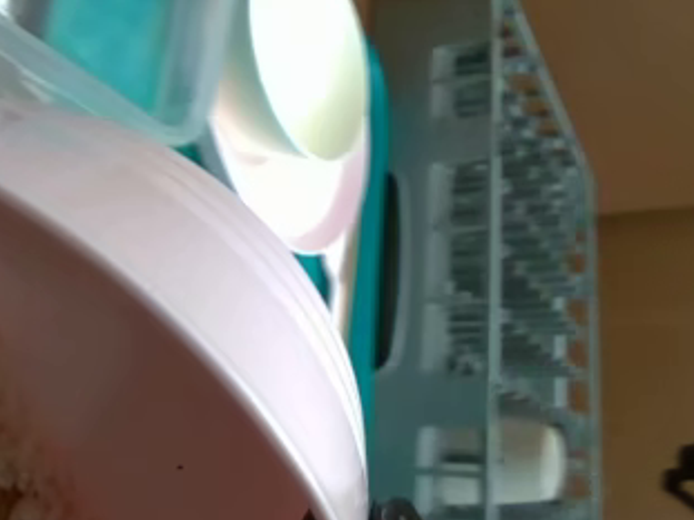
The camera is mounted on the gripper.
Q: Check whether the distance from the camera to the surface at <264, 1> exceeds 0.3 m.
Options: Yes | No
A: Yes
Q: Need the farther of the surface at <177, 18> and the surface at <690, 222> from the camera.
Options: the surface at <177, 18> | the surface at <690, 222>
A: the surface at <690, 222>
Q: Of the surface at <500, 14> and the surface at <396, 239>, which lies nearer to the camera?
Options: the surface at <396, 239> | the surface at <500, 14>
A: the surface at <396, 239>
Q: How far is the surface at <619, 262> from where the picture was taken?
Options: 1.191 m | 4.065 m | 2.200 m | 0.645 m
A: 1.191 m
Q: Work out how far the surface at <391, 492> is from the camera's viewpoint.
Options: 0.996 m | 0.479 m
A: 0.479 m
